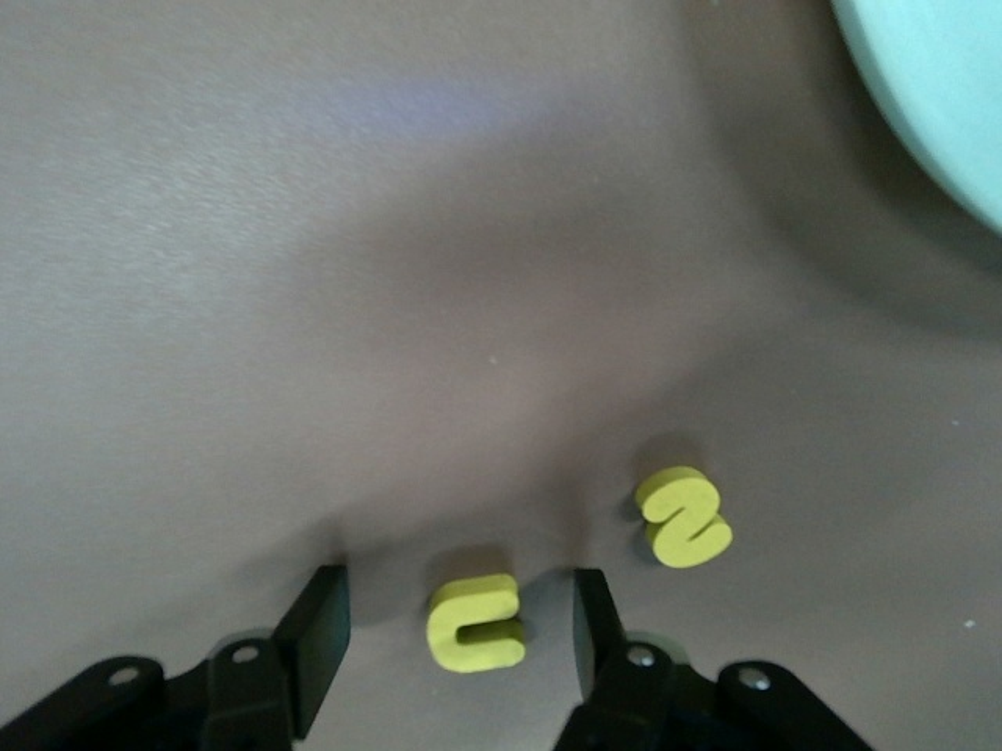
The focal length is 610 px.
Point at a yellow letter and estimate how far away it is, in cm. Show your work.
Position in the image: (475, 632)
Endpoints: (468, 579), (479, 669)
Size in the image = √((479 − 468)² + (669 − 579)²) = 91 px
True size ≈ 2.3 cm
Distance = focal length × true size ÷ size in the image = 610 × 2.3 ÷ 91 = 15.4 cm
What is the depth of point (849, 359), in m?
0.149
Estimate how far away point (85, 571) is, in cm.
15.0
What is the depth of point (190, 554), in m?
0.151
